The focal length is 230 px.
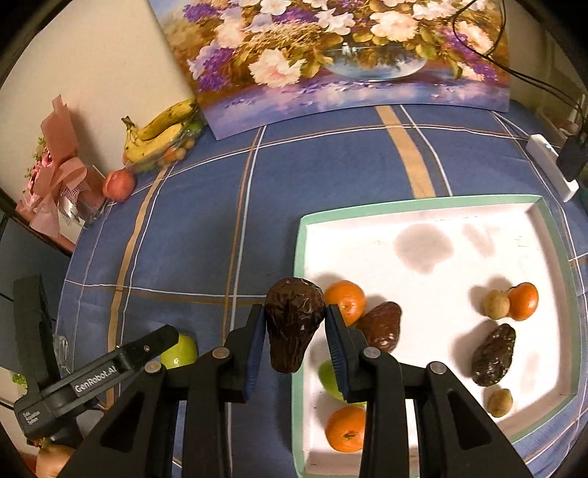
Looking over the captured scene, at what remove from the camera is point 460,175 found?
0.641 ft

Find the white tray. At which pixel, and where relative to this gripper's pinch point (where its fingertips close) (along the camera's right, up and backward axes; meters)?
(299, 257), offset (0.005, 0.032, -0.060)

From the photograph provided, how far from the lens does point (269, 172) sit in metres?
0.28

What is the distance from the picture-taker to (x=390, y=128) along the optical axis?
255 mm

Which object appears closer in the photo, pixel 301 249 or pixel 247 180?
pixel 301 249

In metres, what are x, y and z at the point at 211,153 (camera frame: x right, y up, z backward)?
(-0.146, 0.177, -0.355)

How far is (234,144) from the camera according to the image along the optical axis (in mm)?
342

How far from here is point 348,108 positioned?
0.30 metres

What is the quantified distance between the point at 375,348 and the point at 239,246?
19.5 centimetres

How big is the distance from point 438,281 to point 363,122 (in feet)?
0.80

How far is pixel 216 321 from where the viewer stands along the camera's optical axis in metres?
0.21

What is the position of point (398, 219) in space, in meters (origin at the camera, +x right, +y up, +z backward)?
(0.100, 0.031, -0.196)

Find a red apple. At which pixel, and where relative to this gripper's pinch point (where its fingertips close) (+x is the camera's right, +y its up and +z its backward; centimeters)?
(119,184), offset (-38.5, 18.7, -24.5)

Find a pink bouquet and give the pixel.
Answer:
(55, 165)

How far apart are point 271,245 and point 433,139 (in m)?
0.25

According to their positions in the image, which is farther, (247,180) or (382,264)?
(247,180)

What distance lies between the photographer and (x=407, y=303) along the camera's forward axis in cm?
16.8

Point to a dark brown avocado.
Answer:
[294, 324]

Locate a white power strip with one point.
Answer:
(551, 165)

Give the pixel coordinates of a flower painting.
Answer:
(331, 55)

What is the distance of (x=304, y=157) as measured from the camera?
27.4 centimetres

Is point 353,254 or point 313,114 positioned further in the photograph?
point 313,114

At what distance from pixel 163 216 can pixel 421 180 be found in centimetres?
36.5
